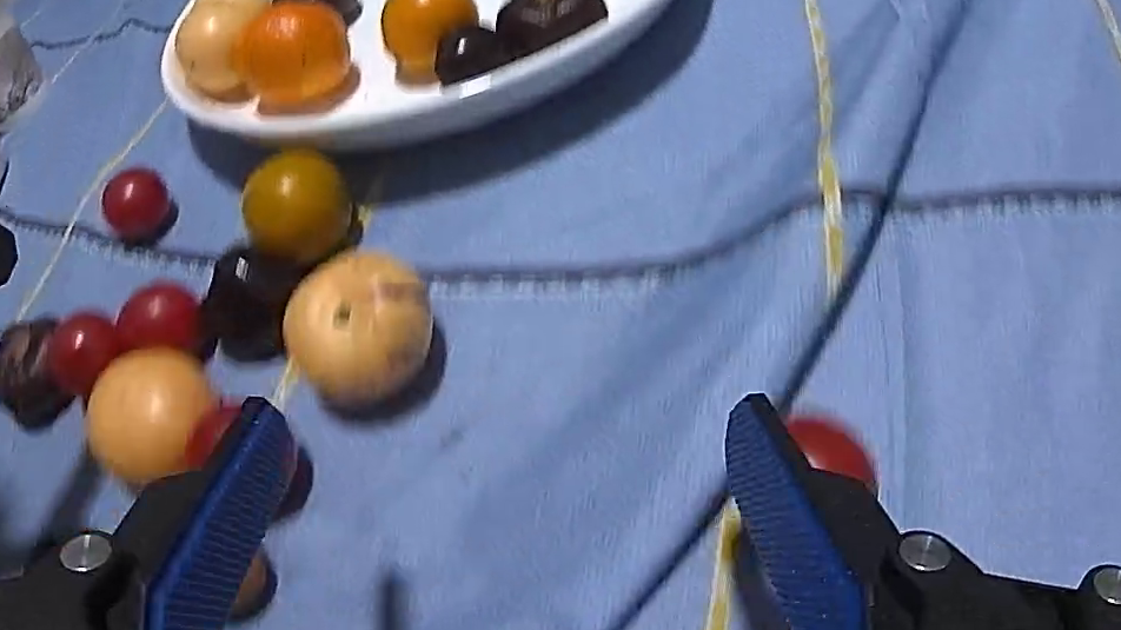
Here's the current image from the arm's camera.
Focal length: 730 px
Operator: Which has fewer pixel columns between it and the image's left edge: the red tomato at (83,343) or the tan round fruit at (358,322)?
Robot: The red tomato
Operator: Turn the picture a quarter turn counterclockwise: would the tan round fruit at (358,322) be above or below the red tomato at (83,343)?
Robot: Above
